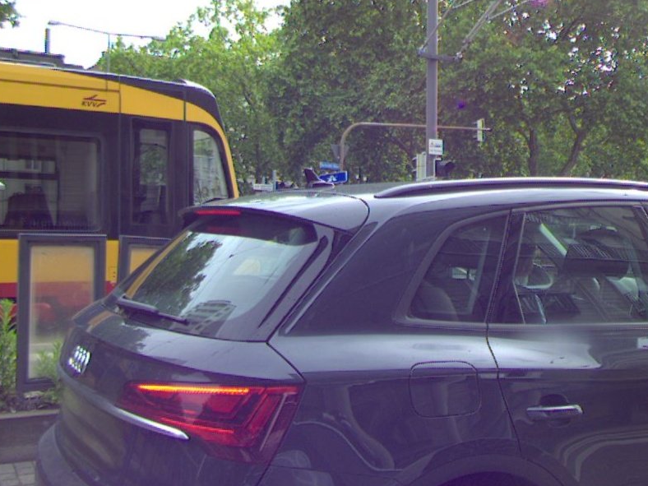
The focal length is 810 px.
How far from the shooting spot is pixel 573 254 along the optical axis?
3.09 metres

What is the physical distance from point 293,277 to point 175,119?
921 cm

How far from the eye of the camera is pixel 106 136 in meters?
10.7

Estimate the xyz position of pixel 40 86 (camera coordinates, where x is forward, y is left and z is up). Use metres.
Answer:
(10.19, 3.52, 1.88)

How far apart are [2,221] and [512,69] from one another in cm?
2932

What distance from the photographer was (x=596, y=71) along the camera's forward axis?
3694cm

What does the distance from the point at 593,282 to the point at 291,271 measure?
1.37 m

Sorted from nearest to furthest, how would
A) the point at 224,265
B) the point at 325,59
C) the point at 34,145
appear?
the point at 224,265, the point at 34,145, the point at 325,59

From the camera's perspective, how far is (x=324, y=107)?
1746 inches

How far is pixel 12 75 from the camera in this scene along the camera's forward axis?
10.0 m

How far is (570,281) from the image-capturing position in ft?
10.8

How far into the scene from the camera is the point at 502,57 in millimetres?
35002

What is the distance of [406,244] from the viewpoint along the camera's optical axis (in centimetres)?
240

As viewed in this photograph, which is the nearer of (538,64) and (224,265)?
(224,265)

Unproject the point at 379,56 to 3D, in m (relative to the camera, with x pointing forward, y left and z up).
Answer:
(45.79, -3.21, 10.23)

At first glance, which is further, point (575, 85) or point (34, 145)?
point (575, 85)

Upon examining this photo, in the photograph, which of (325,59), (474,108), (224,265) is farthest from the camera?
(325,59)

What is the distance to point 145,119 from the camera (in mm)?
10771

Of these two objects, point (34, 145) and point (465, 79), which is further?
point (465, 79)

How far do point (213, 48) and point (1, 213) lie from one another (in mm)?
45210

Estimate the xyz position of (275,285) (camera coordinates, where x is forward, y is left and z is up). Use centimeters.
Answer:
(218, 13, -11)

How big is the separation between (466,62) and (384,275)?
34.3 m

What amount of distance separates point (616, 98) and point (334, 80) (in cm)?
2161
